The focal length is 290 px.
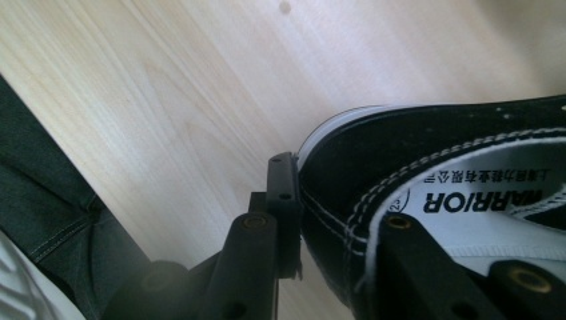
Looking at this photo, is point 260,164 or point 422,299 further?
point 260,164

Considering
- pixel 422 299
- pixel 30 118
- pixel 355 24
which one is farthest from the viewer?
pixel 30 118

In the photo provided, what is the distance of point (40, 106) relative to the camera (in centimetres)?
16.6

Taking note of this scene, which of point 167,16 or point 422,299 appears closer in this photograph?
point 422,299

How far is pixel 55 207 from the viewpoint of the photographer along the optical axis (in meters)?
0.283

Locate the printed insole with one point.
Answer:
(494, 200)

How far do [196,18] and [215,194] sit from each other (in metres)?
0.098

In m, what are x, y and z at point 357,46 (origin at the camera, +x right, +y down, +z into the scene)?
(0.040, -0.061, 0.155)

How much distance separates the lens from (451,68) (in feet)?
0.505

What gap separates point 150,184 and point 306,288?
110 mm

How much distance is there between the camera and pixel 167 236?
0.172m

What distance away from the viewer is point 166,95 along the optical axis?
163 mm

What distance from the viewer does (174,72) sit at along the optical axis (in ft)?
0.529

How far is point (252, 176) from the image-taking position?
0.544ft

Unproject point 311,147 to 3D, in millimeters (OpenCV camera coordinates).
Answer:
(14, -6, 141)

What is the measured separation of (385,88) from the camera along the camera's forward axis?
0.157 m

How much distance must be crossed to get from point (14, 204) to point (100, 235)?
7.7 cm
